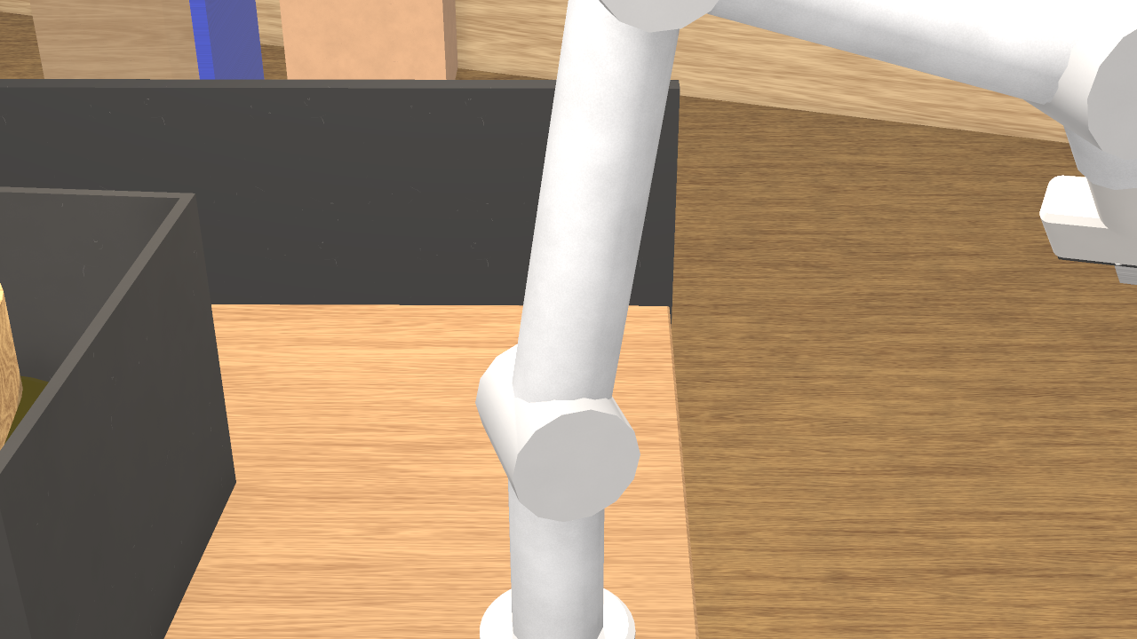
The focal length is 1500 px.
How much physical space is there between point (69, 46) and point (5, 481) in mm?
3510

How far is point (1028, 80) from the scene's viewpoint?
2.230ft

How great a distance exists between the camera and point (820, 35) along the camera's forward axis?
0.68 metres

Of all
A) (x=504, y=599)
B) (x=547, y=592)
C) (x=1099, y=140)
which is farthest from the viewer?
(x=504, y=599)

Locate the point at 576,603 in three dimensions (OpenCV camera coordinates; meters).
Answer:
(0.004, 0.155, 0.822)

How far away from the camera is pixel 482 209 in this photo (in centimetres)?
134.0

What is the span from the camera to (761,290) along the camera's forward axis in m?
3.12

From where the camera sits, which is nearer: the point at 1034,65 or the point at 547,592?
the point at 1034,65

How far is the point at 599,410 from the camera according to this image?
75.0 centimetres

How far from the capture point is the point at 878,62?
12.576ft

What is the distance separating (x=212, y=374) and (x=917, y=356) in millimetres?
2119

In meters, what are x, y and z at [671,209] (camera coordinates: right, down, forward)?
(0.091, -0.098, 1.338)

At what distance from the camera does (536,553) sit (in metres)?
0.80

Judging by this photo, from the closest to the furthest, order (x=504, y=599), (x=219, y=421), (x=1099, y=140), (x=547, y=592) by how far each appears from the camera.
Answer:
1. (x=1099, y=140)
2. (x=547, y=592)
3. (x=504, y=599)
4. (x=219, y=421)

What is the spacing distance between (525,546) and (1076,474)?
77.53 inches

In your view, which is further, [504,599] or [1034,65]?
[504,599]

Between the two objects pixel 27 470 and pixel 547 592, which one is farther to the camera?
pixel 547 592

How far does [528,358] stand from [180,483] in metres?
0.28

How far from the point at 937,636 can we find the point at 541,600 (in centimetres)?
153.3

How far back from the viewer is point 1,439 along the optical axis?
86.2cm

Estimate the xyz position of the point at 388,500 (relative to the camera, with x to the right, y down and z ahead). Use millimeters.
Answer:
(-122, 123, 1018)

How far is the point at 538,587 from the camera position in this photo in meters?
0.81

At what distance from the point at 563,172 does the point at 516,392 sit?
0.416ft
